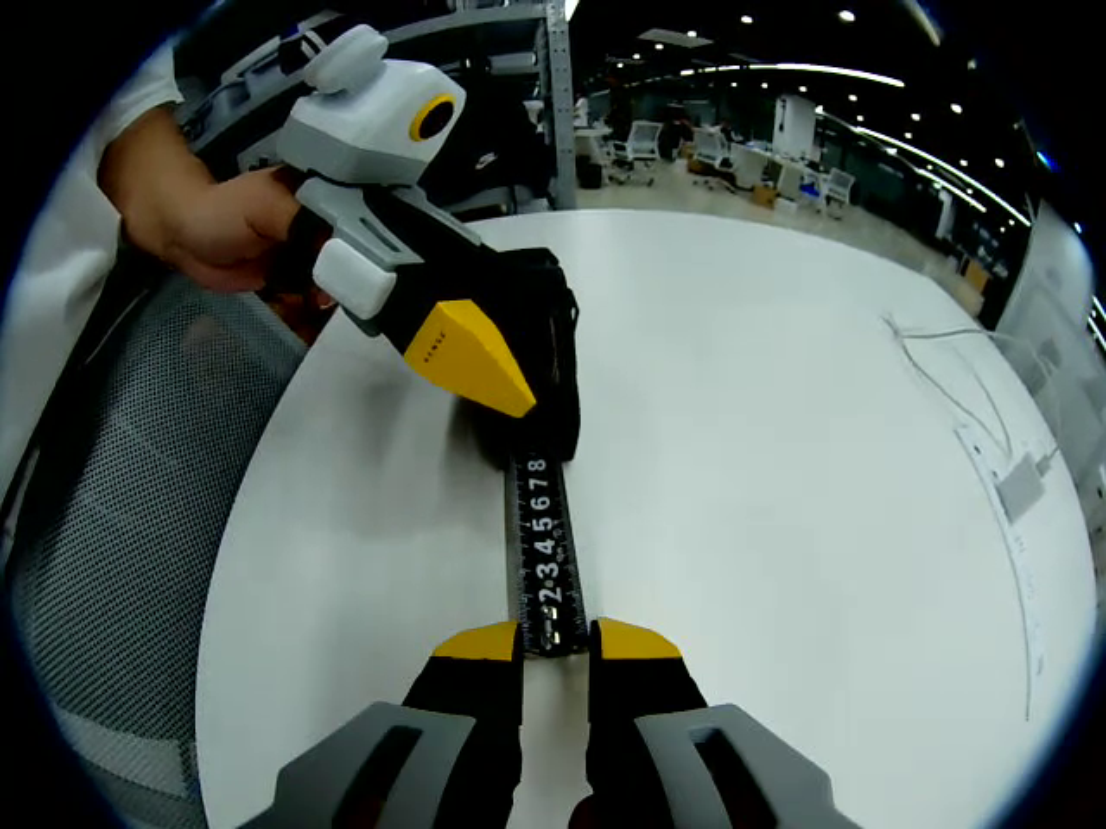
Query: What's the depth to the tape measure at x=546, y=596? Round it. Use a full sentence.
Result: The tape measure at x=546, y=596 appears at a camera distance of 12 cm.
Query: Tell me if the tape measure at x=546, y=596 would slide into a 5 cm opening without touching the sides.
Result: yes
